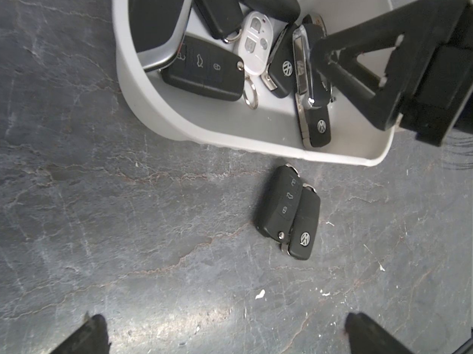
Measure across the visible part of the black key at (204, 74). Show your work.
Real size ≈ 3.7 cm
Opposite edges: (198, 94), (214, 44)
Size in the image = √((214 − 198)² + (94 − 44)²) = 52 px
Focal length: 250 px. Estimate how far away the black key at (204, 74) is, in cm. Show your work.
Distance = focal length × real size / size in the image = 250 × 3.7 / 52 = 17.8 cm
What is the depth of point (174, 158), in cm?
18.7
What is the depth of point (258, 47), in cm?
21.4
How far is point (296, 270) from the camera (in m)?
0.26
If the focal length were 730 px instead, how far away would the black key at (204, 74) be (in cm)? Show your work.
Distance = focal length × real size / size in the image = 730 × 3.7 / 52 = 51.9 cm
